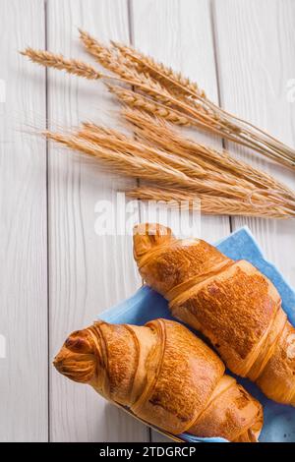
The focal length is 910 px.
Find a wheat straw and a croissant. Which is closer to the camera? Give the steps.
Wheat straw: at (62, 63), depth ≈ 79.2 cm
Croissant: at (162, 378), depth ≈ 63.2 cm
Compare the depths: 63.2 < 79.2
Closer: croissant
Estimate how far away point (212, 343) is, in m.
0.668
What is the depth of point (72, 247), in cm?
78.9
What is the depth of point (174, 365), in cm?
63.5
